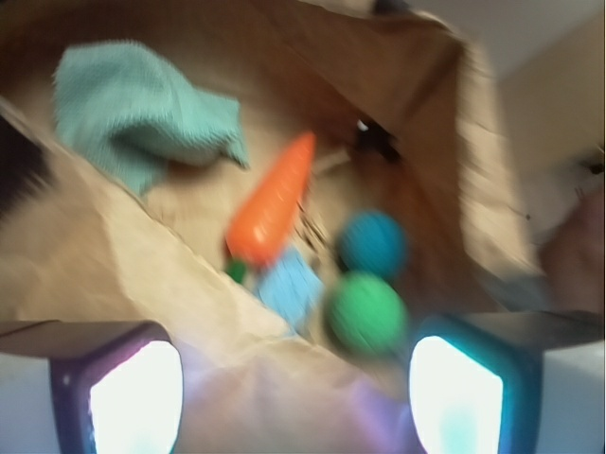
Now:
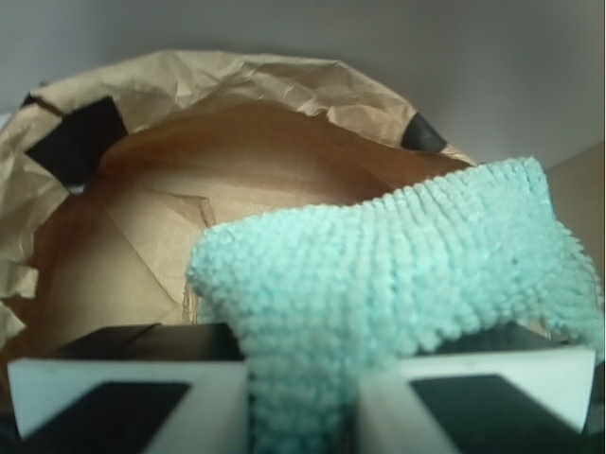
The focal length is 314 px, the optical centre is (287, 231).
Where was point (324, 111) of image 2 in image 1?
out of view
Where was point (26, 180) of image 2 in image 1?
out of view
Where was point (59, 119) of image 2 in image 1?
out of view
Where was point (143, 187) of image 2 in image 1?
[41, 83]
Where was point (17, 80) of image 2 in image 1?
out of view
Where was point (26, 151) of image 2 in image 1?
out of view
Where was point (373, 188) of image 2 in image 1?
[317, 108]
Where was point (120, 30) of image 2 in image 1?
out of view
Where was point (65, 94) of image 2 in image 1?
out of view
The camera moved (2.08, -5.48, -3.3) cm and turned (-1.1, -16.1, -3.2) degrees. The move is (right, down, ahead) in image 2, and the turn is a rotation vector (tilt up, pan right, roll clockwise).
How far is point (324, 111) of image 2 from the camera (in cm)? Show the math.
Same point in image 1: out of view, so can't triangulate
Depth ≈ 16.1 cm
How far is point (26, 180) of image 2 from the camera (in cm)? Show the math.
Same point in image 1: out of view, so can't triangulate
Depth ≈ 11.0 cm
